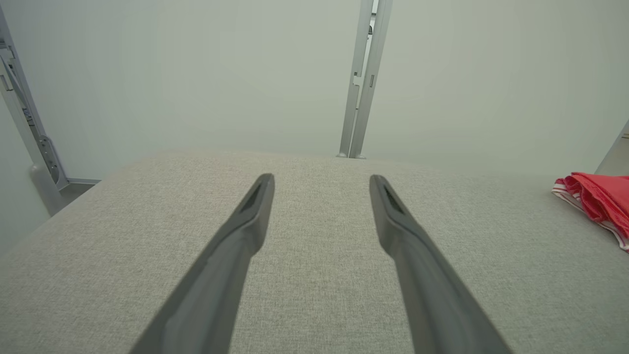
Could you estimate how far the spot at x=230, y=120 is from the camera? 77.8 centimeters
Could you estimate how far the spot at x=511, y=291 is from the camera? 24.0 centimeters
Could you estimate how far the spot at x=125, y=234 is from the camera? 26.8 centimeters
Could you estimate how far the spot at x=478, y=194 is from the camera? 40.1 centimeters
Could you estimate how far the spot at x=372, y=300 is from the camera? 22.4 centimeters
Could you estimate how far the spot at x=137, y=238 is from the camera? 26.4 centimeters
